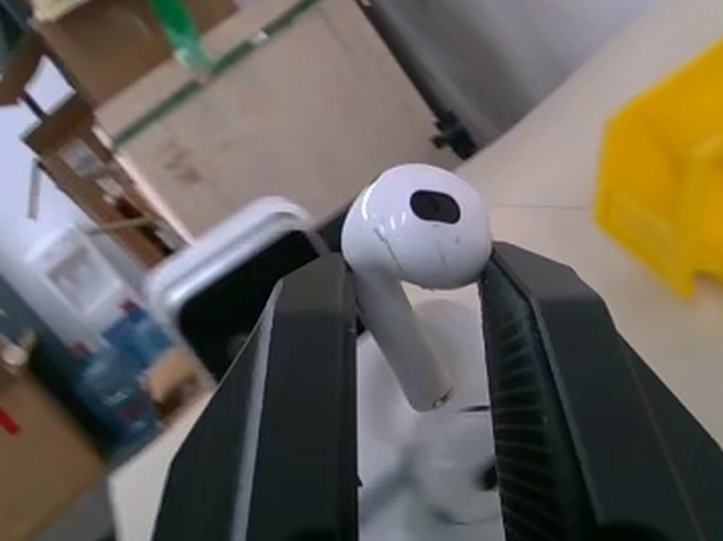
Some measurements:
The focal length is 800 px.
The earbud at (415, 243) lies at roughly 10 cm from the camera.
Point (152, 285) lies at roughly 22 cm from the camera.
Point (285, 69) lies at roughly 99 cm from the camera.
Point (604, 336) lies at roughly 7 cm from the camera.
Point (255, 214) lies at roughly 23 cm from the camera.
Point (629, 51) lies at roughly 81 cm from the camera.
